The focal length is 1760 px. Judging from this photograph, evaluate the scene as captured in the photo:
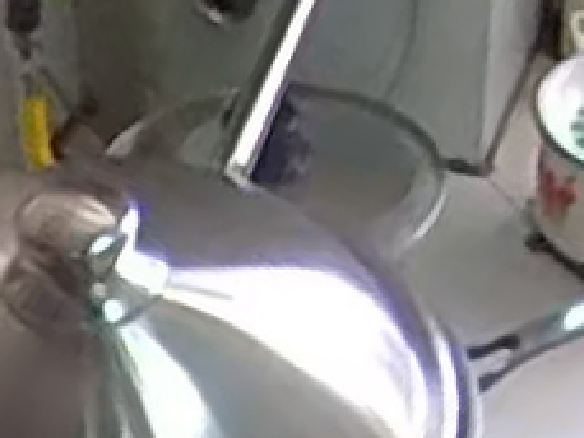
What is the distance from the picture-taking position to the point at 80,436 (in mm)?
754

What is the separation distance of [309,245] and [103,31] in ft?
1.240

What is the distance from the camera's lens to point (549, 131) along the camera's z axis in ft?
3.734

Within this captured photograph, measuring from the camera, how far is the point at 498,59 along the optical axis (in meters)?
1.407

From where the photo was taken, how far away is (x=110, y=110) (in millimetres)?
1227

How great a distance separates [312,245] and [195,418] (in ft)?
0.393

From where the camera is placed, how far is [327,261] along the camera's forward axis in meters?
0.858

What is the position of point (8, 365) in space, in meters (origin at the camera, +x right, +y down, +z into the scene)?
(-0.117, 0.061, 0.748)

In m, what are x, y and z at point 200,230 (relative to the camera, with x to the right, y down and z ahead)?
(-0.042, 0.005, 0.827)

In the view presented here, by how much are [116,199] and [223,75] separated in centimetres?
50.8

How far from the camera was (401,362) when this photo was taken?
867mm

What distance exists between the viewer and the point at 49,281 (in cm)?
73.7

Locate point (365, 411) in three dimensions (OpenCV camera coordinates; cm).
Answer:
(3.5, 9.2, 84.2)

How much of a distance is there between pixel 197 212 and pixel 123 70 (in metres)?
0.399

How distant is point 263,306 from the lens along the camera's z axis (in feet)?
2.672

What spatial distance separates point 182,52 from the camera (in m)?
1.227

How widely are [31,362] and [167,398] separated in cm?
6.2
